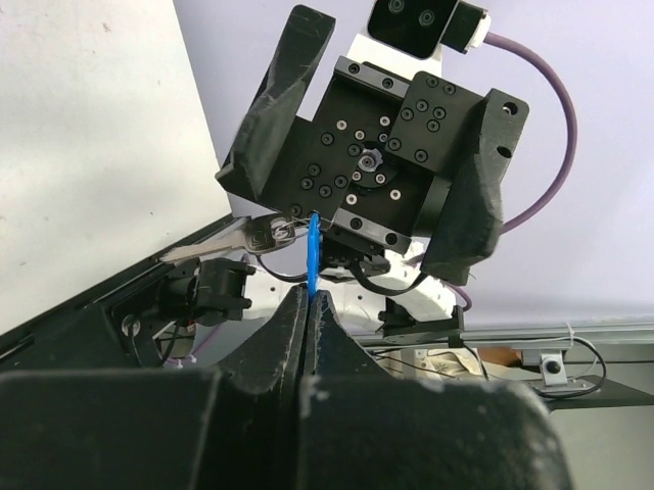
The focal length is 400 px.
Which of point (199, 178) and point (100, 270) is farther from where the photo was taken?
point (199, 178)

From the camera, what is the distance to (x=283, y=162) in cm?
21.1

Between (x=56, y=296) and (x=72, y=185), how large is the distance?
133 millimetres

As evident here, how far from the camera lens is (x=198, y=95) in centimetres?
80.3

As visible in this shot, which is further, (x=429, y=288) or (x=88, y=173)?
(x=88, y=173)

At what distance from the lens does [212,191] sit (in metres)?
0.74

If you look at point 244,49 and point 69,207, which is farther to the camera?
point 244,49

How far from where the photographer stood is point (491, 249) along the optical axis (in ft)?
0.42

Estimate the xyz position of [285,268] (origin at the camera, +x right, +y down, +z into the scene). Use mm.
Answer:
(-86, 43, 888)

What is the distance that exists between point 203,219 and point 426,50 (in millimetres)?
559

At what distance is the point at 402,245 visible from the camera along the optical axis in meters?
0.21

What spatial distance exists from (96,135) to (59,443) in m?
0.58

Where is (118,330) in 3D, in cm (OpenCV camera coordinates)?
(-26.6, 10.4, 51.4)

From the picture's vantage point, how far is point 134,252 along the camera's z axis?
0.56 m

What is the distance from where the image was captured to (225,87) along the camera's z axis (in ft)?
2.56

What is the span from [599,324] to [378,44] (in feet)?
2.25

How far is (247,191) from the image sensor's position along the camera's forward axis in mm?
173
